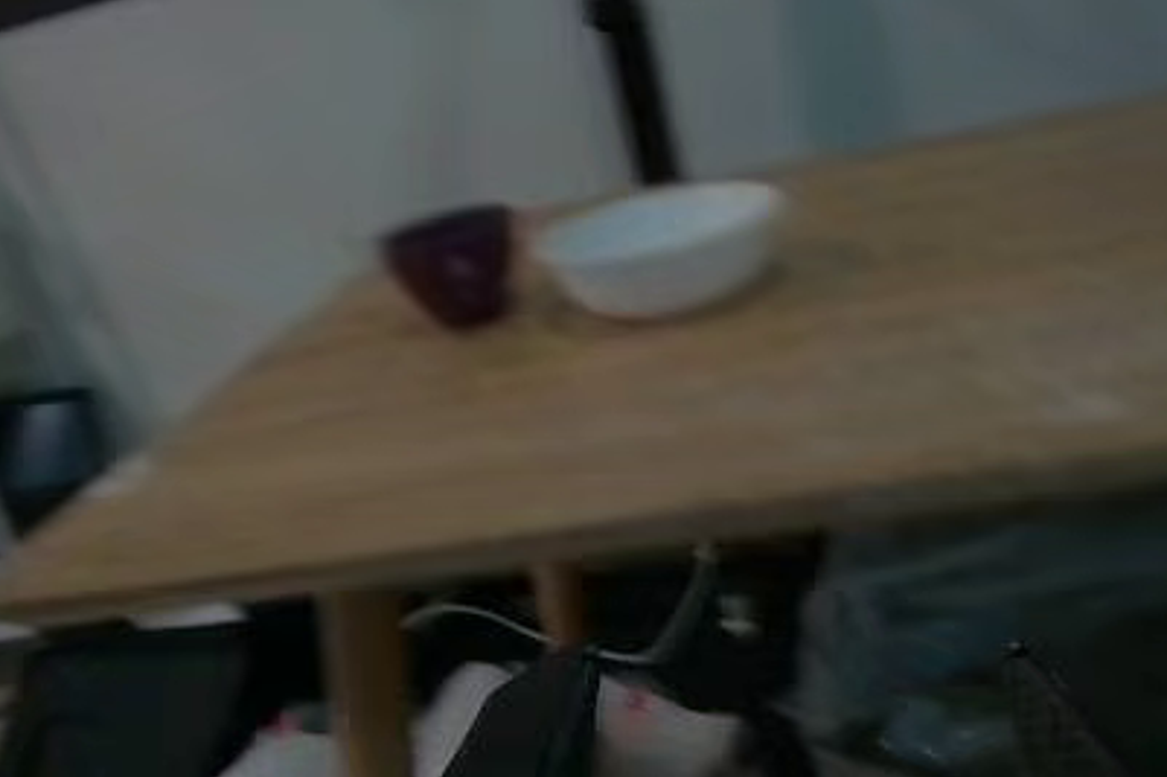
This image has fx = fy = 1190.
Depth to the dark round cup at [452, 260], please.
~723 millimeters.

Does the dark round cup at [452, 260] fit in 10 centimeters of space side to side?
Yes.

